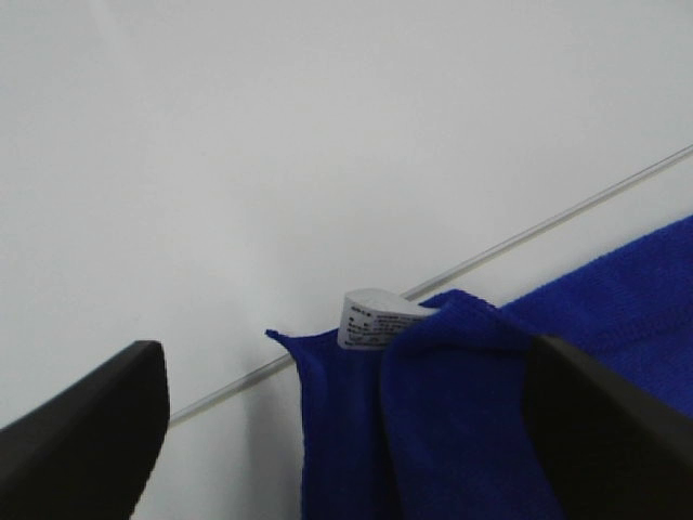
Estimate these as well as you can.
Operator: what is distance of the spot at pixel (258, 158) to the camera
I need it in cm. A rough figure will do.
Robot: I'd say 26 cm.
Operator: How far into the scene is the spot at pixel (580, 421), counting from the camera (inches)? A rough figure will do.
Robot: I'd estimate 4 in.
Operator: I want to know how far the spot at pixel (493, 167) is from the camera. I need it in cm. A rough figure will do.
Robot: The camera is 23 cm from the spot at pixel (493, 167).
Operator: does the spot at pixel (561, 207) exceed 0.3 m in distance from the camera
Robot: No.
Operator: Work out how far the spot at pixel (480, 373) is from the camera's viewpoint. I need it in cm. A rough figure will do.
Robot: 18 cm or so.
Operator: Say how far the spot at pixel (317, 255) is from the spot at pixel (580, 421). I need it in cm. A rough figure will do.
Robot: About 14 cm.
